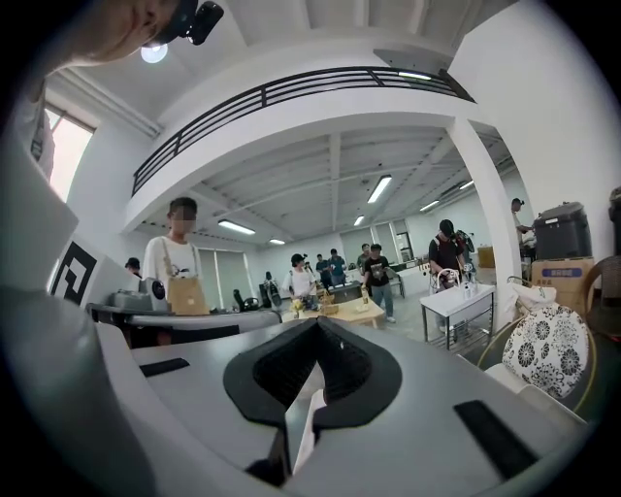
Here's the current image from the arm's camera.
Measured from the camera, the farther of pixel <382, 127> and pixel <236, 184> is pixel <236, 184>.
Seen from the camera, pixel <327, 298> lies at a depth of 1.9 m.
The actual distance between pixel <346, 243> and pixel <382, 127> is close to 3.5 m.
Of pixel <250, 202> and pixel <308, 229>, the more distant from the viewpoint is pixel <308, 229>.
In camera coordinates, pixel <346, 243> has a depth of 4.7 m.
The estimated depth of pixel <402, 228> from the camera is 4.8 m.
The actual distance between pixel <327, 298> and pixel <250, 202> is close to 2.2 m.
